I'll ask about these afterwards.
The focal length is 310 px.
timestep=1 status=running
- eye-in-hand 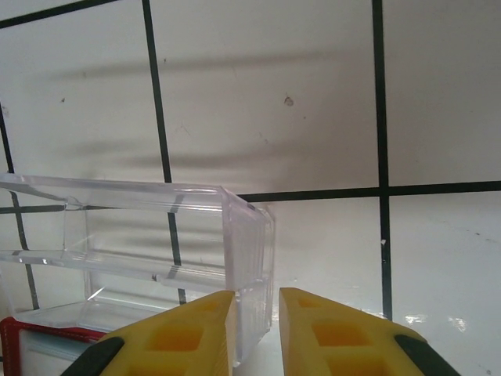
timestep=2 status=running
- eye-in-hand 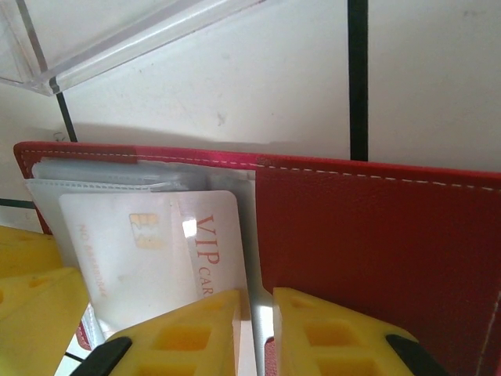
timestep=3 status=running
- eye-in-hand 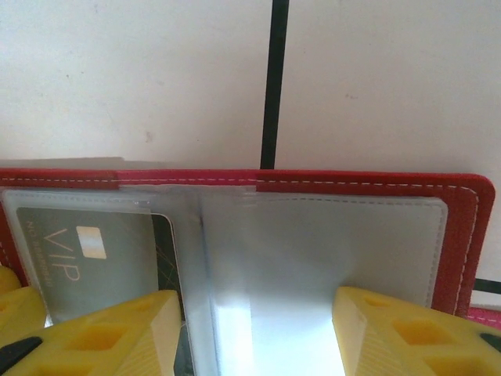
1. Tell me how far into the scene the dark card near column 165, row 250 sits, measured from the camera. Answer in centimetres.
About 9.1cm
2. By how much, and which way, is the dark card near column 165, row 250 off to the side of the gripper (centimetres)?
2.7cm left
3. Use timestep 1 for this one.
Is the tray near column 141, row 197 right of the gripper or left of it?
Left
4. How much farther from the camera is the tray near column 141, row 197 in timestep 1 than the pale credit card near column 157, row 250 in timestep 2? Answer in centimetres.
6.4cm
